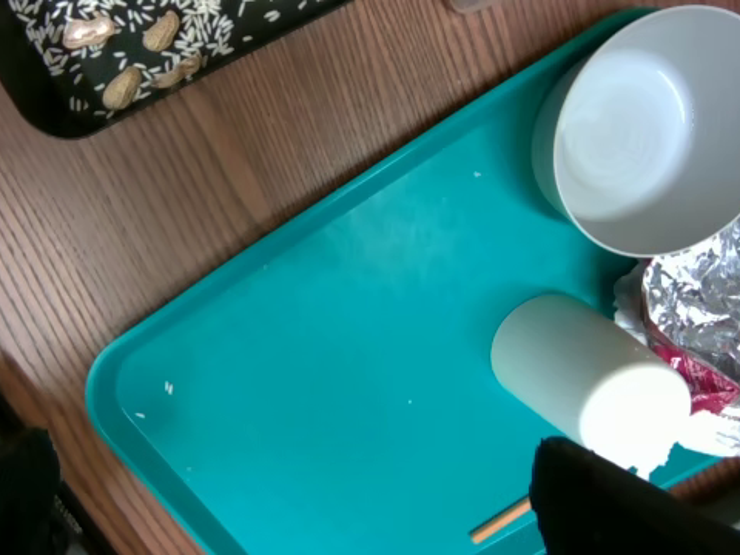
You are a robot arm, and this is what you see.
A card covers exactly one half of the image, right or left. Which half must it be if the cup is hidden? right
To lose sight of the black tray at [59, 100] as quickly as possible by panning, which way should the camera go, left or right? right
